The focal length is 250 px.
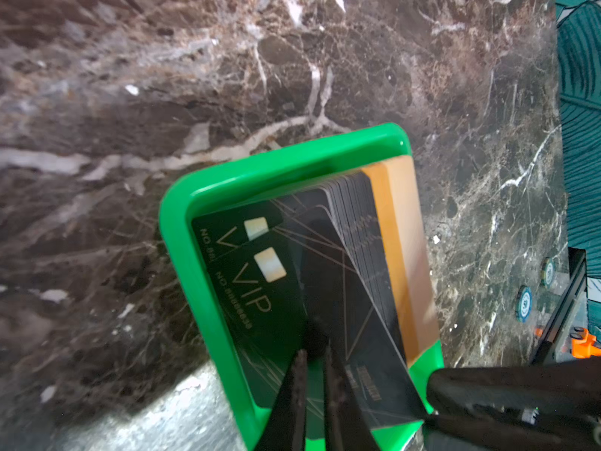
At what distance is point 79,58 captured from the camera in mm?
82

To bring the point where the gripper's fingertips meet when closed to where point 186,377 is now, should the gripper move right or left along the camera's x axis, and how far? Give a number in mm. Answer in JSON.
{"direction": "left", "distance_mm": 50}

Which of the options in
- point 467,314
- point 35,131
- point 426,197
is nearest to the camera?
point 35,131

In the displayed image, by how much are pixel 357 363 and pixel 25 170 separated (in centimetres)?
12.2

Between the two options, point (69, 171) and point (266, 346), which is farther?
point (266, 346)

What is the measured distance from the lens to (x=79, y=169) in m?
0.08

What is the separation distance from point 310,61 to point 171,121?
72mm

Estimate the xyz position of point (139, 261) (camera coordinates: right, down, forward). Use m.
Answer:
(-0.057, 0.012, 0.095)

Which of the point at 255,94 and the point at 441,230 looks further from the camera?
the point at 441,230

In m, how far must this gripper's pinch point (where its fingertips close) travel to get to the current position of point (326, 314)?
0.02

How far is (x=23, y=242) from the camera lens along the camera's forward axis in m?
0.08

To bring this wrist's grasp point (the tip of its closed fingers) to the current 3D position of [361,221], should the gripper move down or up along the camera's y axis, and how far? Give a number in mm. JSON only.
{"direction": "up", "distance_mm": 49}

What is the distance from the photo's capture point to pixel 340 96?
0.439 feet

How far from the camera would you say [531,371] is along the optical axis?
8.2 centimetres

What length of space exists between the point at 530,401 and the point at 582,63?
506 millimetres

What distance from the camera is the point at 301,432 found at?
0.06 meters

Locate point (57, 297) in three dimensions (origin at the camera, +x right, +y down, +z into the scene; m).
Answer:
(-0.076, 0.021, 0.084)

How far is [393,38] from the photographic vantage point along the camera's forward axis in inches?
5.95

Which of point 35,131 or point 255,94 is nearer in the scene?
point 35,131

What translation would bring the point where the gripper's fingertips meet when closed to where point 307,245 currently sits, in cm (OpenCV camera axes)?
(-0.2, -4.2, -0.9)

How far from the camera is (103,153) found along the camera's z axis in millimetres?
87

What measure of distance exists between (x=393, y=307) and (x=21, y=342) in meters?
0.12

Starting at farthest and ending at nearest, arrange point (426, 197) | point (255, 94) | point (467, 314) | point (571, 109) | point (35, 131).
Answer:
point (571, 109)
point (467, 314)
point (426, 197)
point (255, 94)
point (35, 131)

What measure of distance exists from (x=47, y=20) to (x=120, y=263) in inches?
2.84

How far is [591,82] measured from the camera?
1.113 ft

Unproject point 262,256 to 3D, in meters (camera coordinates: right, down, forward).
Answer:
(-0.014, 0.010, 0.093)

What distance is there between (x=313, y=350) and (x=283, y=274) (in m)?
0.03
